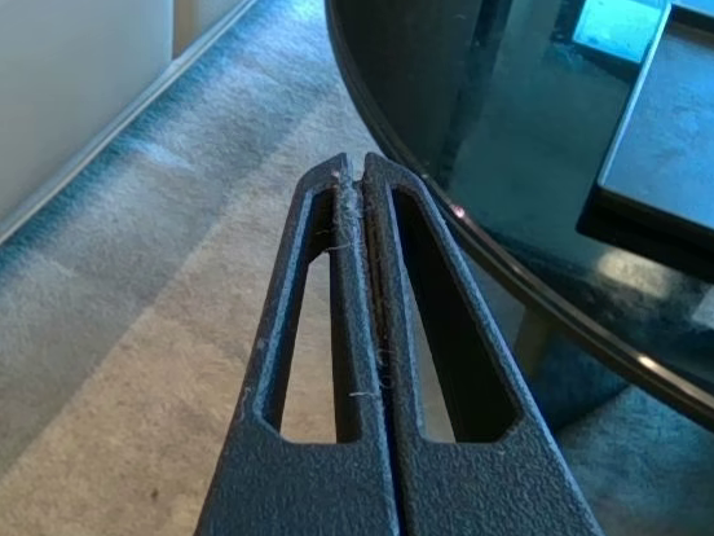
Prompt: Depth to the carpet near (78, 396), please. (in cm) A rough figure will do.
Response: 91

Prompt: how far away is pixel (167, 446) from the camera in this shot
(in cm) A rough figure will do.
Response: 89

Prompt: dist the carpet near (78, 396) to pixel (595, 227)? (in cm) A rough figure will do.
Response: 61

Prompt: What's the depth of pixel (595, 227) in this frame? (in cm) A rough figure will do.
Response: 54

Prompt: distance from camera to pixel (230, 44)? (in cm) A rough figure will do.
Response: 133

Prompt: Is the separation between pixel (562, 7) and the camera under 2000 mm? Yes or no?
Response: Yes

